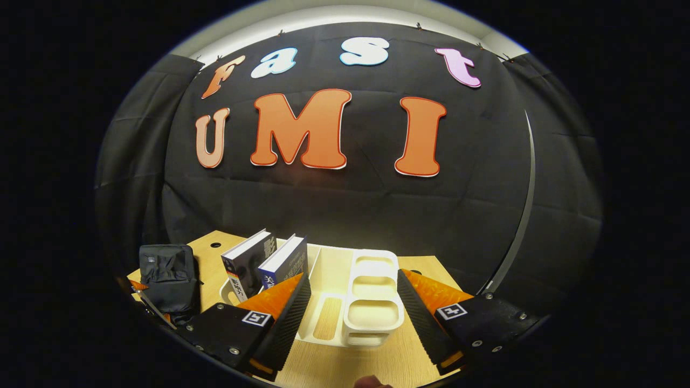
Q: Point to a dark book. Don't guess: give not visible if it isn't shown.
A: (x=245, y=261)
Q: From where this photo was taken, how far away is point (x=280, y=80)?
A: 45.1 centimeters
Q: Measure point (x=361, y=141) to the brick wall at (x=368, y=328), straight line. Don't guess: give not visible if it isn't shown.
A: not visible
Q: Locate the bookshelf with one point. Don't guess: give not visible if it isn't shown.
A: (x=372, y=302)
